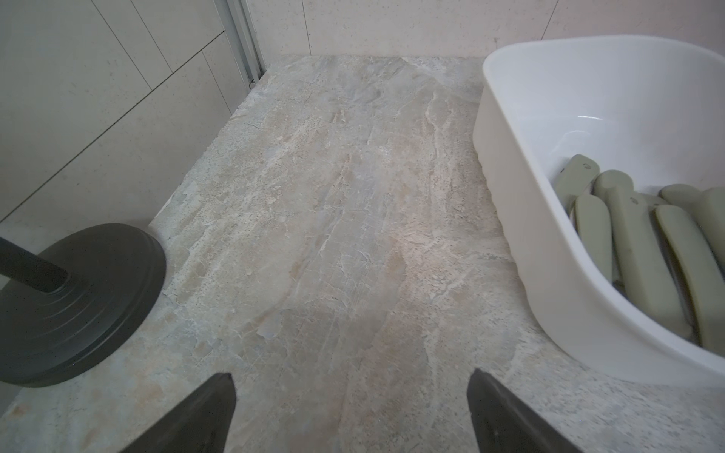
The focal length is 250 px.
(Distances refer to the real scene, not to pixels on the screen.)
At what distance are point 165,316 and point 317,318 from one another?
10.7 cm

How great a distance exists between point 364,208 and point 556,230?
12.8 centimetres

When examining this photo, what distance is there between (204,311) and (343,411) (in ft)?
0.366

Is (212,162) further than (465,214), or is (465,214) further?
(212,162)

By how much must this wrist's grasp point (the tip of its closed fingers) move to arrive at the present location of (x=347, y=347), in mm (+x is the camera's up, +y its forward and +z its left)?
(-12, 58, 4)

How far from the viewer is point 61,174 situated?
20.5cm

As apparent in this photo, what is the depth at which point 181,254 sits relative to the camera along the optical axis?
0.203 m

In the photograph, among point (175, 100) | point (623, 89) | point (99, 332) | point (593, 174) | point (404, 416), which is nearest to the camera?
point (404, 416)

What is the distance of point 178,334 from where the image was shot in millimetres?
167

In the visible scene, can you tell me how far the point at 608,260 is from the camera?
155mm

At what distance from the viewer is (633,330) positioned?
9.2 cm

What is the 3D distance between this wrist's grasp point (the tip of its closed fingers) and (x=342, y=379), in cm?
5.6

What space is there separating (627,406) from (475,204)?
5.26 inches

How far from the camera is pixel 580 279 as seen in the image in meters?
0.104

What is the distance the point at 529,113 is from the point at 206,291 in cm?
31.9

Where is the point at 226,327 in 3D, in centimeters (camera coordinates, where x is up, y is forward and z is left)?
(-5.6, 16.7, 8.3)

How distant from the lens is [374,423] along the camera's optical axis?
0.132m

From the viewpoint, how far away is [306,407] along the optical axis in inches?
5.46

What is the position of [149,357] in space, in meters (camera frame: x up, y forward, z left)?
(-0.072, 0.161, 0.129)

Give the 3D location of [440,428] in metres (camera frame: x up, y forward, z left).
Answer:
(-0.091, 0.129, -0.044)

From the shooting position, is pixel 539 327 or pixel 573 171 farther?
pixel 573 171

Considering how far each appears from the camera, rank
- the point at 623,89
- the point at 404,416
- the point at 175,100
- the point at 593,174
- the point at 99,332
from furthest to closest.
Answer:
the point at 175,100
the point at 623,89
the point at 593,174
the point at 99,332
the point at 404,416

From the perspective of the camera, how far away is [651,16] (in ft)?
0.991

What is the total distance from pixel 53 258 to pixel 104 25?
0.193 metres

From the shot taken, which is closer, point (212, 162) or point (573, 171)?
point (573, 171)

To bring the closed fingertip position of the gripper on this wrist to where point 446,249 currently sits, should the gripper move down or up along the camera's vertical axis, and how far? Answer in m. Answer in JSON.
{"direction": "up", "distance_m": 0.042}

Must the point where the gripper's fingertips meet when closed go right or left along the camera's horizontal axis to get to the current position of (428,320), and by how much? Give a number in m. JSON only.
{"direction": "right", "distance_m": 0.046}
